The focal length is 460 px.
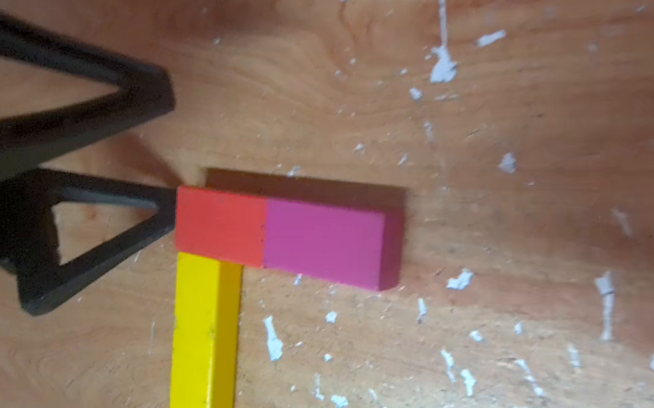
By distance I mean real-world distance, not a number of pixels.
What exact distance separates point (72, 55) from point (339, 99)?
0.091m

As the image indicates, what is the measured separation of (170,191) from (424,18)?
15.9cm

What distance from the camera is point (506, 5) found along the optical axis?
16.2 centimetres

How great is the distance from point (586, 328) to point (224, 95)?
20.2cm

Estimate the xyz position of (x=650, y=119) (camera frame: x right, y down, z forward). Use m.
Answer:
(0.102, -0.026, 0.129)

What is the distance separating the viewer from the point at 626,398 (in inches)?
5.08

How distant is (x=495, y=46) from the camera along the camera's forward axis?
0.540 feet

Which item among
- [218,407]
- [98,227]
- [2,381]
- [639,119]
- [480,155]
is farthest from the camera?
[2,381]

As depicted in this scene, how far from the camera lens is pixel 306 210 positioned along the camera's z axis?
20.0cm

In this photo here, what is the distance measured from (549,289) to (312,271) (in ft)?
0.312

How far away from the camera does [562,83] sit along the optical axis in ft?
0.486

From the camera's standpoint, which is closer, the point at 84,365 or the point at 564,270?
the point at 564,270

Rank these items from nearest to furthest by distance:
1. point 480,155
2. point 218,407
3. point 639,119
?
1. point 639,119
2. point 480,155
3. point 218,407

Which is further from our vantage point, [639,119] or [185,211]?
[185,211]

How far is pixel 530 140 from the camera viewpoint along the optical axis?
0.508ft

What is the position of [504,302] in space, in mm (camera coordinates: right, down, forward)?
(65, 34, 158)

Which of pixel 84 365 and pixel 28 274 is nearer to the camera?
pixel 28 274

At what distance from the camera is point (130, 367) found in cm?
30.4

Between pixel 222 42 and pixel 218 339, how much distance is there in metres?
0.139

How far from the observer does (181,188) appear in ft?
0.830

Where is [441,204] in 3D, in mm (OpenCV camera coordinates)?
(45, 0, 177)

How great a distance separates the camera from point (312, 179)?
0.220m

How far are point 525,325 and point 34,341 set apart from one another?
1.142 feet
